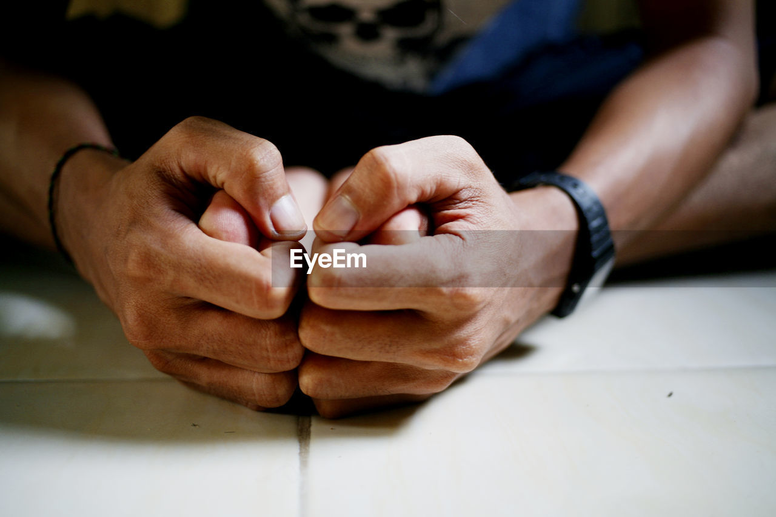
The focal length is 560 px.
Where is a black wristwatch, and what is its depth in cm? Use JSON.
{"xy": [587, 237], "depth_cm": 22.7}
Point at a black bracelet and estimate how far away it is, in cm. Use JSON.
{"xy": [54, 187], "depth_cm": 23.4}
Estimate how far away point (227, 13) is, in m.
0.271
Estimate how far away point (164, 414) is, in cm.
18.7
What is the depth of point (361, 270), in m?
0.154
